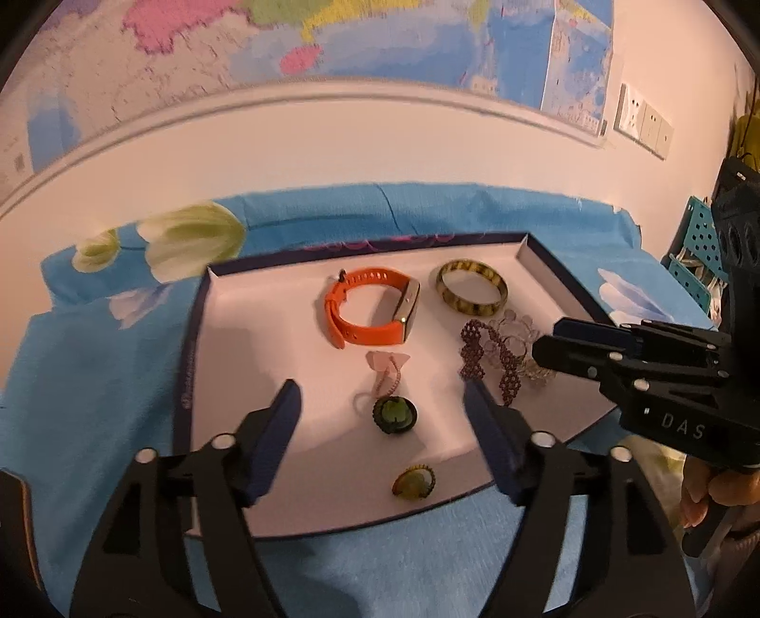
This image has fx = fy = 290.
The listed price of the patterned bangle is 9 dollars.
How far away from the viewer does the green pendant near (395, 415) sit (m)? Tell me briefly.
About 0.149m.
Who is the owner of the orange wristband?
The owner of the orange wristband cannot be determined from the photograph.
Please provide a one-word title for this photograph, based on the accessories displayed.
Jewellery
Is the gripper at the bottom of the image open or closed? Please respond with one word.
Open
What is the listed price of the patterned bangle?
The listed price of the patterned bangle is 9 dollars.
